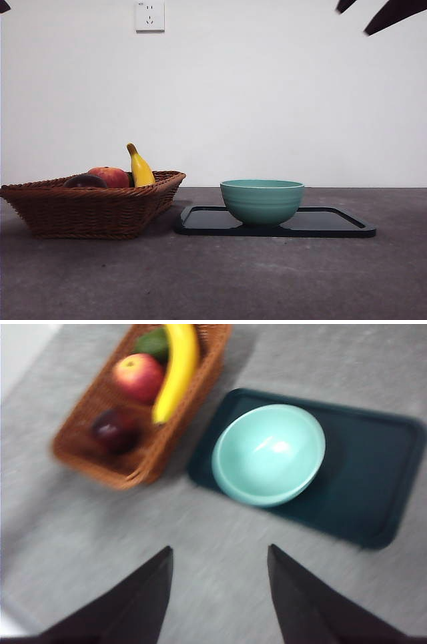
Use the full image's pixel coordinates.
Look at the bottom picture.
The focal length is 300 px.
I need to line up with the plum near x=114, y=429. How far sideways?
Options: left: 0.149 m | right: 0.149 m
left: 0.149 m
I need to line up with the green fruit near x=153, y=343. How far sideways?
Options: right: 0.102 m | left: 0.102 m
left: 0.102 m
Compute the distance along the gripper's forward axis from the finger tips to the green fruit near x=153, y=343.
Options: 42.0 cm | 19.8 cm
42.0 cm
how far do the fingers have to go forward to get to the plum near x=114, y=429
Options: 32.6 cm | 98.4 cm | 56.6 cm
32.6 cm
